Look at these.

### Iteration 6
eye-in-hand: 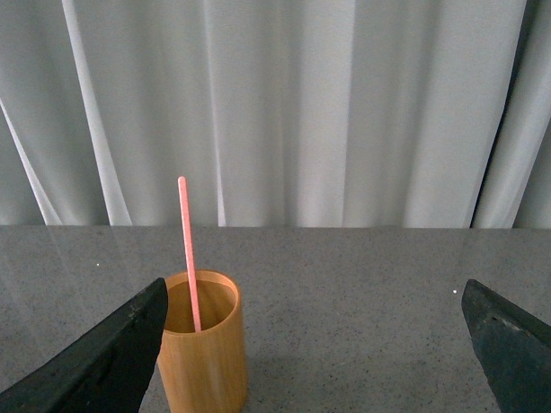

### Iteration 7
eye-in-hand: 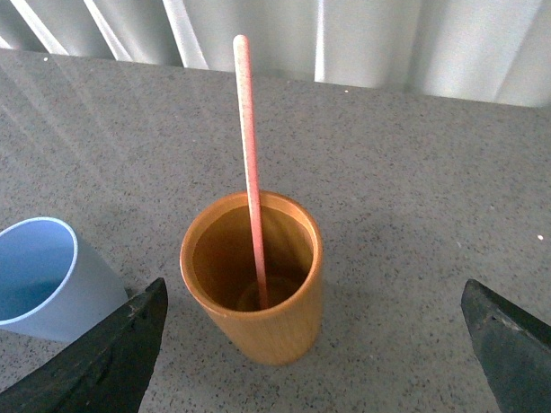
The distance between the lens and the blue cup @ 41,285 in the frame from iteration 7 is 0.30 metres.
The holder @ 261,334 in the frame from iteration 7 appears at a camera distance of 0.20 metres.
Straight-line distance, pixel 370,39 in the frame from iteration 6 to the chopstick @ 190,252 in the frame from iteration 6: 0.38 metres.
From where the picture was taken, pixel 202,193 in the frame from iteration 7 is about 0.40 metres away.
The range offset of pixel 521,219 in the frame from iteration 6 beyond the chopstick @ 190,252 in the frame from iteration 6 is 0.31 metres.
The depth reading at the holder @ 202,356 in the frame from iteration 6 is 0.29 metres.
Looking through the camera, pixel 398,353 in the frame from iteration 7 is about 0.28 metres away.
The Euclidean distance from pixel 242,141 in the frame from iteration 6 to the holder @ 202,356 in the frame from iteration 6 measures 0.37 metres.
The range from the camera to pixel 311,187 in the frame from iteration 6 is 0.62 metres.
